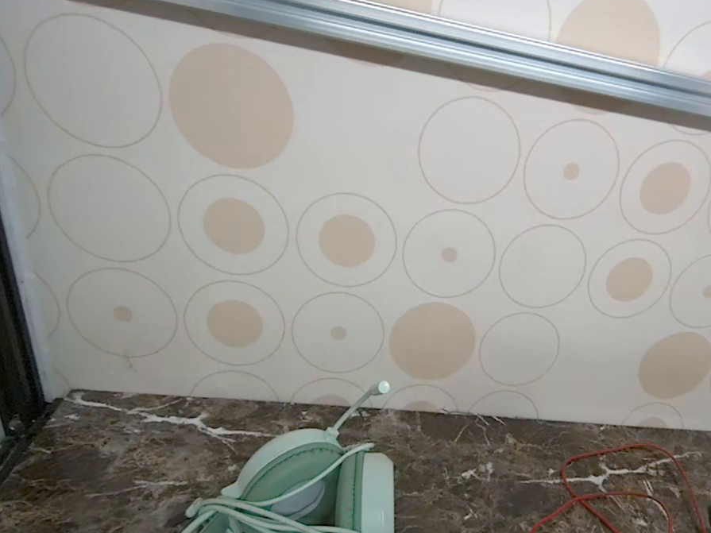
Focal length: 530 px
- depth from camera for the spot at pixel [181, 288]
- Estimated at 63.0 cm.
- Find the difference in distance from the camera, the spot at pixel [571, 381] versus the spot at pixel [189, 27].
- Around 14.7 cm deeper.
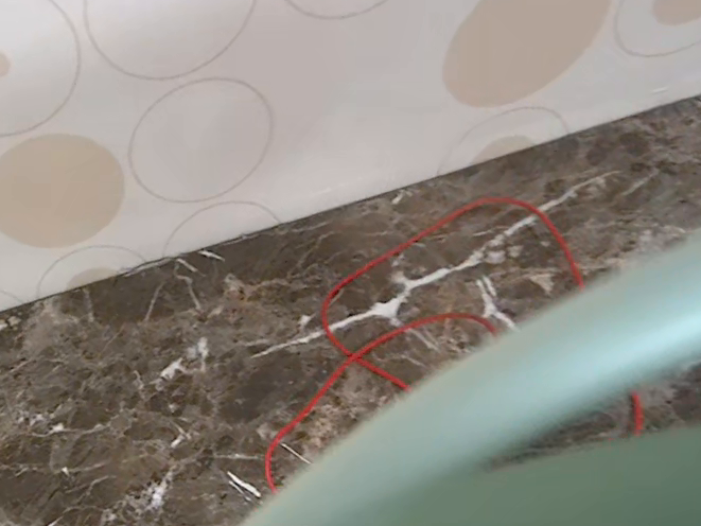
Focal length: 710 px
- depth from camera for the spot at pixel [205, 263]
- Estimated at 57.2 cm.
- Find the difference in distance from the camera, the spot at pixel [421, 138] versus the spot at pixel [11, 135].
- Around 15.4 cm deeper.
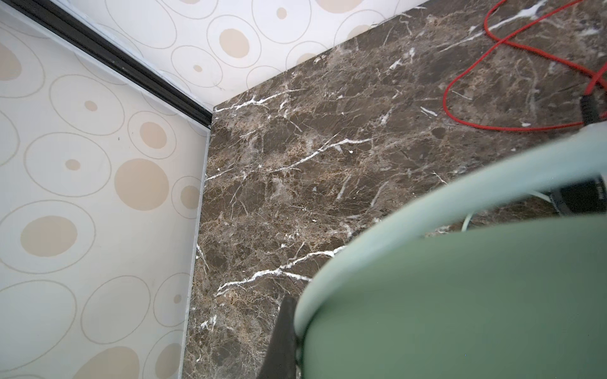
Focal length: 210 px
- depth from camera for the spot at pixel [48, 343]
- Estimated at 31.0 cm.
- Find the difference in distance from the camera, the spot at pixel [419, 63] versus the spot at pixel [462, 127].
- Around 5.0 cm deeper.
